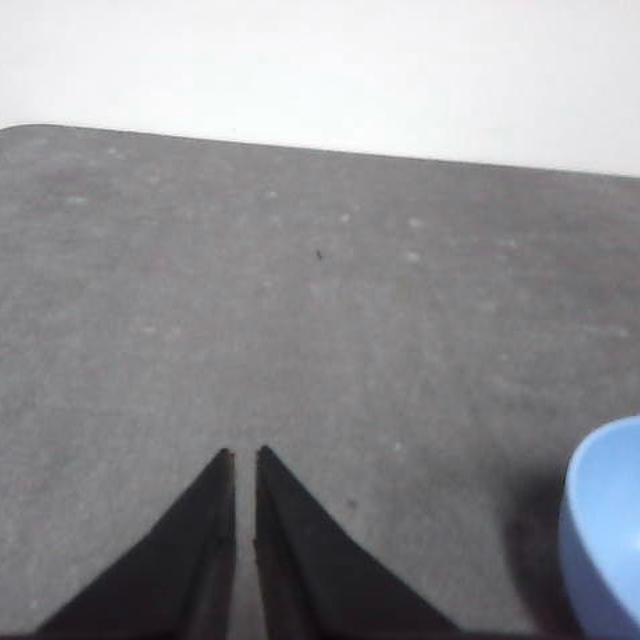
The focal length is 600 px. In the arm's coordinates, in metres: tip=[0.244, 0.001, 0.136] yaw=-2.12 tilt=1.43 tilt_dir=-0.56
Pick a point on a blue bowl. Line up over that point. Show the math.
Blue bowl: at (616, 527)
Going straight down, the gripper lands: below the picture
Gap right in the picture ≈ 0.155 m
Gap up in the picture ≈ 0.083 m
Picture right, in the arm's axes = (cos(yaw), sin(yaw)) = (cos(-2.12), sin(-2.12)) = (-0.522, -0.853)
Picture up, in the arm's axes = (-sin(yaw), cos(yaw)) = (0.853, -0.522)
Move = gap right × picture right + gap up × picture up = 0.155 × (-0.522, -0.853) + 0.083 × (0.853, -0.522) = (-0.010, -0.176) m
Target = tip + move = (0.244, 0.001) + (-0.010, -0.176) = (0.234, -0.175) m
Distance to move = √((-0.010)² + (-0.176)²) = 0.176 m
Already lined up (within 0.02 m)? 0.176 ≥ 0.02, so no
